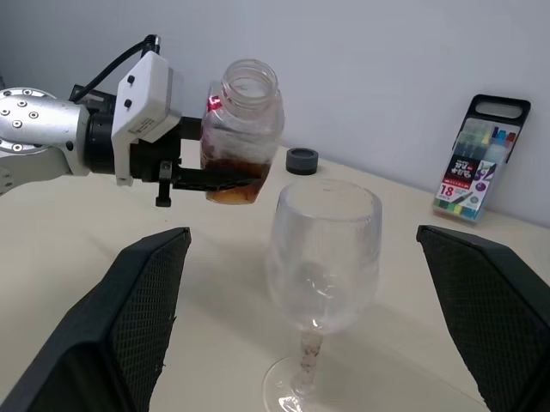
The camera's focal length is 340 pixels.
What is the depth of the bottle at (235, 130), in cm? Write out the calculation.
True size ≈ 5.8 cm
Edge pixels: (202, 123), (279, 141)
Size in pixels = √((279 − 202)² + (141 − 123)²) = 79 px
Depth = focal length × true size / size in pixels = 340 × 5.8 / 79 = 25.0 cm
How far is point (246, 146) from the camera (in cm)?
25.0
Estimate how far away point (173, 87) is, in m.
0.220
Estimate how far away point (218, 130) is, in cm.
23.7
